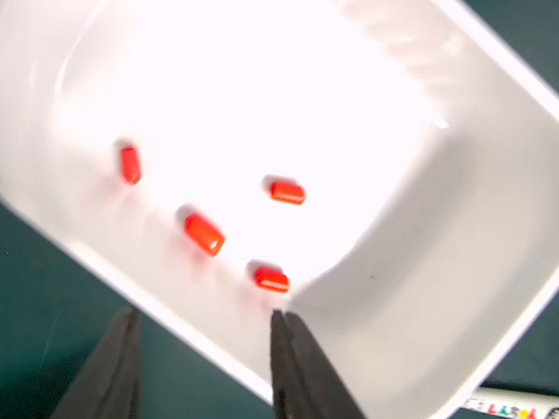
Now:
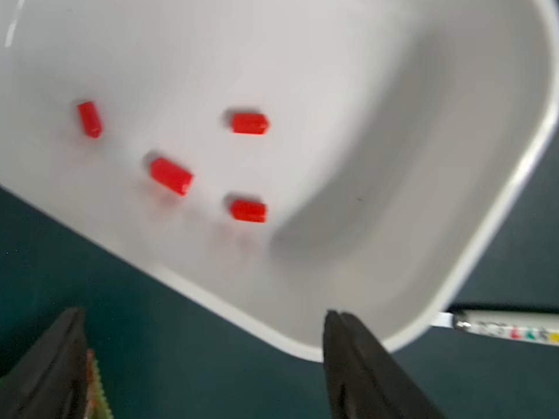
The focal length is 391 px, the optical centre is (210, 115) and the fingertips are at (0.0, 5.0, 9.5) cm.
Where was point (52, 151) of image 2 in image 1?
[90, 194]
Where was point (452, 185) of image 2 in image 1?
[466, 282]
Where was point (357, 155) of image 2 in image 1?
[379, 235]
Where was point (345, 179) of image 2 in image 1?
[364, 256]
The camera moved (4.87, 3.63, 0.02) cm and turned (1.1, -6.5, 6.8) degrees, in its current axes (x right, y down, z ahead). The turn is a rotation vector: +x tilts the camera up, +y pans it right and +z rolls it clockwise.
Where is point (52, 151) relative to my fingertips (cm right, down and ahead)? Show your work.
Match in image 1: (90, 194)
Lens distortion: small
Corrected for the turn = (90, 194) rotated by (-1.1, 6.5, -6.8) degrees = (147, 210)
Shift in x = 147 − 52 = 95 px
Pixels from centre = 147 − 210 = -63 px
Depth = (focal length × move right − pixels from centre × move ahead) / shift = (391 × 4.87 − (-63) × 0.02) / 95 = (1904.17 − (-1.26)) / 95 = 1905.43 / 95 = 20.1 cm
Right of the camera = (x − centre x) × depth / focal length = (52 − 210) × 20.1 / 391 = -8.1 cm
Down from the camera = (y − centre y) × depth / focal length = (151 − 115) × 20.1 / 391 = 1.9 cm
From the fingertips = (right, down, depth) − fingertips = (-8.1, 1.9, 20.1) − (0.0, 5.0, 9.5) = (-8.1, -3.1, 10.6) cm
Between the fingers? no
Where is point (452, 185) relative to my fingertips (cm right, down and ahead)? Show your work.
Match in image 1: (466, 282)
Lens distortion: small
Corrected for the turn = (466, 282) rotated by (-1.1, 6.5, -6.8) degrees = (558, 269)
Shift in x = 558 − 452 = 106 px
Pixels from centre = 558 − 210 = 348 px
Depth = (focal length × move right − pixels from centre × move ahead) / shift = (391 × 4.87 − 348 × 0.02) / 106 = (1904.17 − 6.96) / 106 = 1897.21 / 106 = 17.9 cm
Right of the camera ≈ 11.1 cm
Down from the camera ≈ 3.0 cm
From the fingertips = (right, down, depth) − fingertips = (11.1, 3.0, 17.9) − (0.0, 5.0, 9.5) = (11.1, -2.0, 8.4) cm
Between the fingers? no
